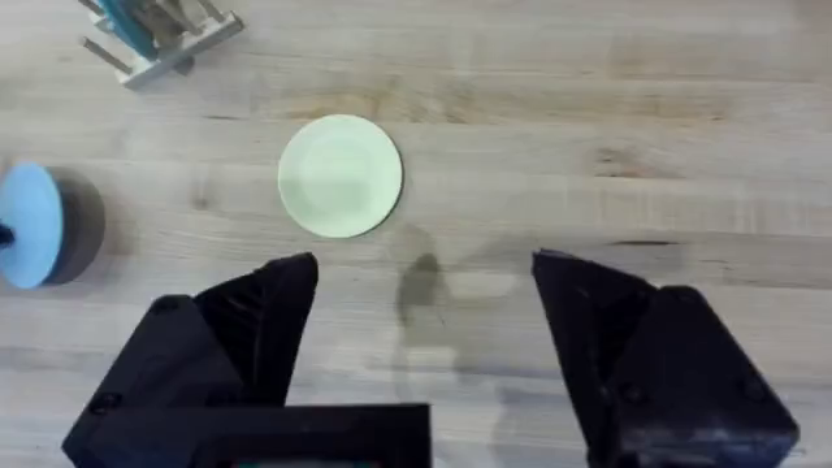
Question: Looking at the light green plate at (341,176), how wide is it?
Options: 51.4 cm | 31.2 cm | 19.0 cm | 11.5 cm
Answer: 11.5 cm

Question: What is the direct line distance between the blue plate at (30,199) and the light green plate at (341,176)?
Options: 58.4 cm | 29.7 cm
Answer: 29.7 cm

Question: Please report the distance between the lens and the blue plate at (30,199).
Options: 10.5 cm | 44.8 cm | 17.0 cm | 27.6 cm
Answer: 44.8 cm

